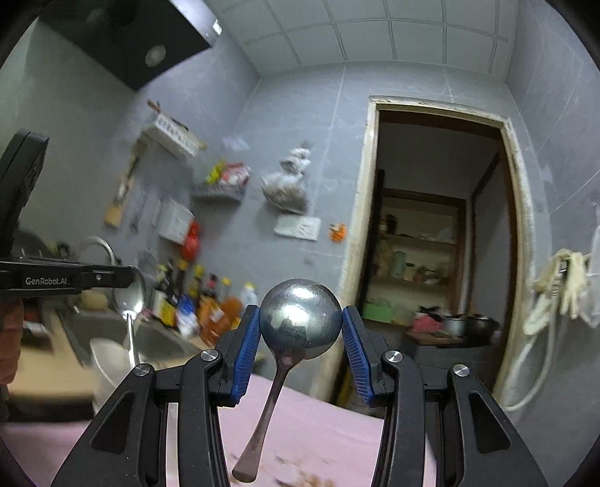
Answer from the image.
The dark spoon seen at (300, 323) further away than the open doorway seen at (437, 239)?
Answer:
no
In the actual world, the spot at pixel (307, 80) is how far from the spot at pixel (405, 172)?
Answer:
Somewhere around 1334 millimeters.
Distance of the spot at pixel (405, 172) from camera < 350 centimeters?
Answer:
yes
